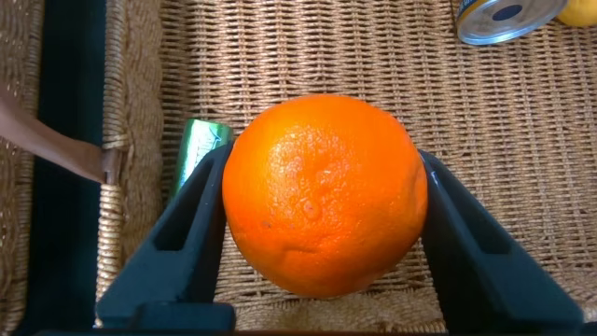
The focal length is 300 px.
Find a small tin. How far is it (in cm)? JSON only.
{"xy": [494, 21], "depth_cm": 22.3}
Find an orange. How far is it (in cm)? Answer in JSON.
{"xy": [324, 183], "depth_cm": 8.1}
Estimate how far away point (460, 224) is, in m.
0.085
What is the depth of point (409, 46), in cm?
24.1
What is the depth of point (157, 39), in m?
0.206
